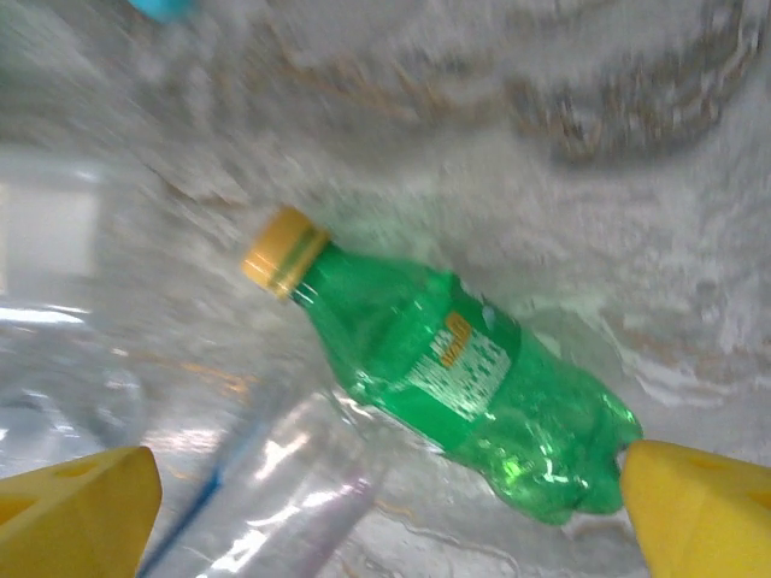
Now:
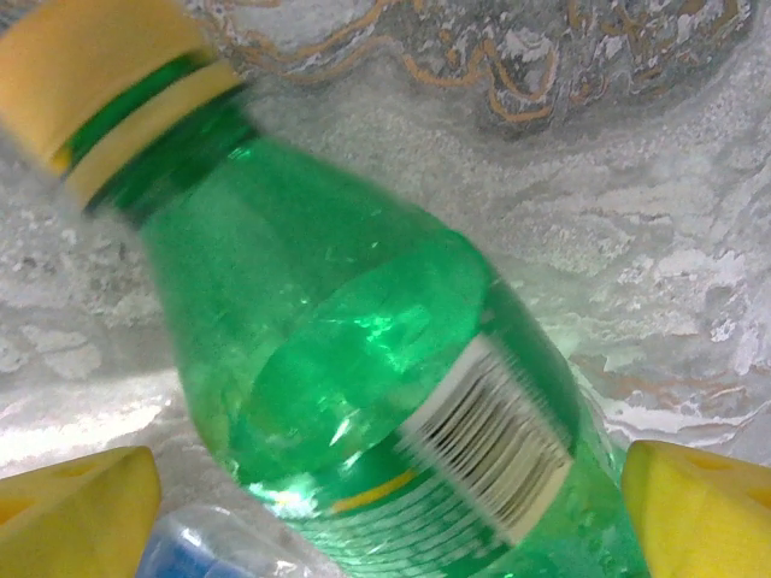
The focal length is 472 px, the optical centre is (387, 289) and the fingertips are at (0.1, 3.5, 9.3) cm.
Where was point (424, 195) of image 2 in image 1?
[519, 192]
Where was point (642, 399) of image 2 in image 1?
[650, 354]
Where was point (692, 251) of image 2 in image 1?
[685, 253]
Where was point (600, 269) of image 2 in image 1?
[623, 254]
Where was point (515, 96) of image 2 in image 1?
[576, 145]
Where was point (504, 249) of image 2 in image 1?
[562, 232]
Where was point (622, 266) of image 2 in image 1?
[637, 255]
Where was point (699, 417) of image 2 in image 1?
[694, 379]
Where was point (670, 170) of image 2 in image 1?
[669, 198]
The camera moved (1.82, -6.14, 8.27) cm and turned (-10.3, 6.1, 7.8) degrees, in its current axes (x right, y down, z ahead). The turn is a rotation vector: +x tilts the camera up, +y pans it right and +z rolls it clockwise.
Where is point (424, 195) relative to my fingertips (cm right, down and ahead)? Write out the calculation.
In image 1: (519, 192)
Lens distortion: small
With the camera's turn undone = (519, 192) rotated by (10.3, -6.1, -7.8) degrees = (452, 88)
Disparity in y = 88 − 195 = -107 px
Pixels from centre = 88 − 289 = -201 px
Depth = (focal length × move down − pixels from centre × move ahead) ÷ disparity = (472 × (-6.14) − (-201) × 8.27) ÷ (-107) = (-2898.08 − (-1662.27)) ÷ (-107) = -1235.81 ÷ (-107) = 11.5 cm
Right of the camera = (x − centre x) × depth ÷ focal length = (424 − 387) × 11.5 ÷ 472 = 0.9 cm
Down from the camera = (y − centre y) × depth ÷ focal length = (195 − 289) × 11.5 ÷ 472 = -2.3 cm
Offset = (right, down, depth) − fingertips = (0.9, -2.3, 11.5) − (0.1, 3.5, 9.3) = (0.8, -5.8, 2.2) cm
Between the fingers? no
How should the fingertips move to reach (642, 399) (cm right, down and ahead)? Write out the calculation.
In image 1: (650, 354)
Lens distortion: small
With the camera's turn undone = (650, 354) rotated by (10.3, -6.1, -7.8) degrees = (588, 237)
Disparity in y = 237 − 399 = -162 px
Pixels from centre = 237 − 289 = -52 px
Depth = (focal length × move down − pixels from centre × move ahead) ÷ disparity = (472 × (-6.14) − (-52) × 8.27) ÷ (-162) = (-2898.08 − (-430.04)) ÷ (-162) = -2468.04 ÷ (-162) = 15.2 cm
Right of the camera = (x − centre x) × depth ÷ focal length = (642 − 387) × 15.2 ÷ 472 = 8.2 cm
Down from the camera = (y − centre y) × depth ÷ focal length = (399 − 289) × 15.2 ÷ 472 = 3.5 cm
Offset = (right, down, depth) − fingertips = (8.2, 3.5, 15.2) − (0.1, 3.5, 9.3) = (8.1, 0.0, 5.9) cm
Between the fingers? no
